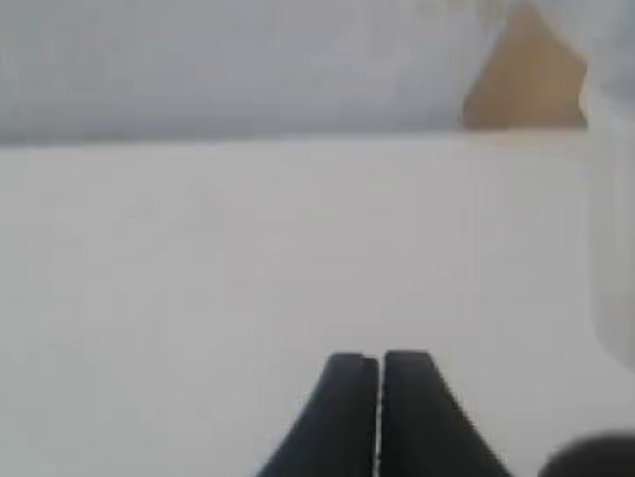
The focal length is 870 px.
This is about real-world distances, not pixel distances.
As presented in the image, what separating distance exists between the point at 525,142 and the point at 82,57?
413mm

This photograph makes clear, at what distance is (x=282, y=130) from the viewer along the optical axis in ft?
2.669

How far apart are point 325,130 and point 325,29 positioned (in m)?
0.097

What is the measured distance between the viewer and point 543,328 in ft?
1.578

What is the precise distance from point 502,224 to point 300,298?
0.501ft

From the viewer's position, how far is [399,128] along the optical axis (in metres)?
0.789

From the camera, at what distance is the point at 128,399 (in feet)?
1.550

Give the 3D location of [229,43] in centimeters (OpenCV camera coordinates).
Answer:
(-7.9, -17.6, 78.1)

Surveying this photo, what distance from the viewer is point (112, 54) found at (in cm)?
80.6

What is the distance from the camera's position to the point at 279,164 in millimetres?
720

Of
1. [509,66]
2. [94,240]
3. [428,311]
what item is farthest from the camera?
[509,66]

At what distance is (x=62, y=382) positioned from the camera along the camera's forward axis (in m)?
0.493

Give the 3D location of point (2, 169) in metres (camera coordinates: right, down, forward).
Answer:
(-0.271, -0.061, 0.773)

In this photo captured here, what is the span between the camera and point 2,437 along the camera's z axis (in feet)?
1.506

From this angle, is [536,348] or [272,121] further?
[272,121]

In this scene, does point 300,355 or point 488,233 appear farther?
point 488,233

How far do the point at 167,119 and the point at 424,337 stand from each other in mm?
431

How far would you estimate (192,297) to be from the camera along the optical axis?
0.554 meters

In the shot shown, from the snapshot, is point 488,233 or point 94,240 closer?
point 488,233

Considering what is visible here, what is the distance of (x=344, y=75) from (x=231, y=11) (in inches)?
4.53

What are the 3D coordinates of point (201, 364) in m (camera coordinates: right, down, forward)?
(-0.063, 0.068, 0.491)

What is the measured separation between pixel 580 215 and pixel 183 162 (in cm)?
33.5

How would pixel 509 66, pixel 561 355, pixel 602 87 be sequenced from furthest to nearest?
pixel 509 66
pixel 561 355
pixel 602 87
